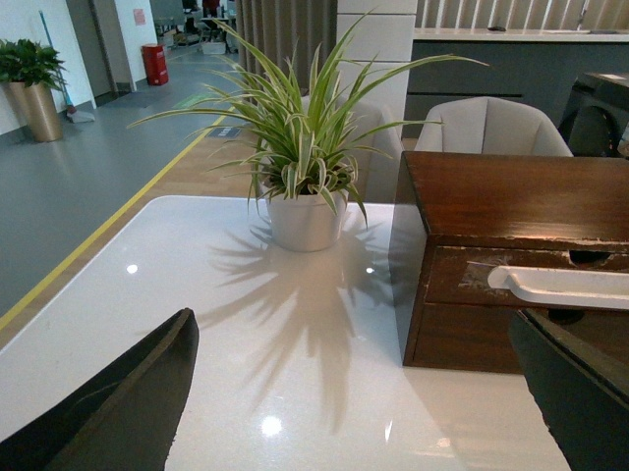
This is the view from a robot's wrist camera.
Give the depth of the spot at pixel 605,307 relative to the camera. 423mm
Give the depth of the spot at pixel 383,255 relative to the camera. 709mm
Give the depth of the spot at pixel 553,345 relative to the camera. 85mm
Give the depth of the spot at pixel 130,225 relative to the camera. 794mm
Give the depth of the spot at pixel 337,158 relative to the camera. 646mm
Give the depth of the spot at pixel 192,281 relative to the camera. 641mm
